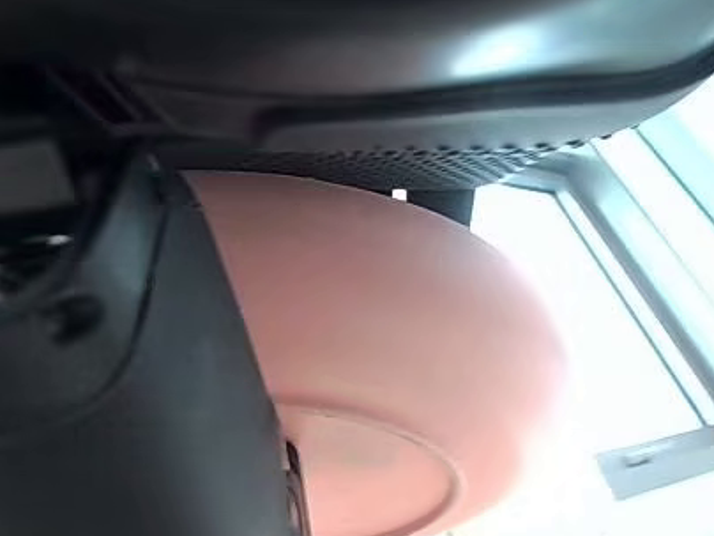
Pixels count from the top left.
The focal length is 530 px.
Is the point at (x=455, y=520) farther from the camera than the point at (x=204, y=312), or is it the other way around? point at (x=455, y=520)
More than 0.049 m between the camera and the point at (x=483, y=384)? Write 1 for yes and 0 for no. 1
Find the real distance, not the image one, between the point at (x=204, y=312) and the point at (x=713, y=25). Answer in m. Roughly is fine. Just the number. 0.06
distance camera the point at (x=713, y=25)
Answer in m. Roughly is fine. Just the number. 0.05
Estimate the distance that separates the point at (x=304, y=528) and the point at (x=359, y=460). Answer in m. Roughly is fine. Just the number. 0.02
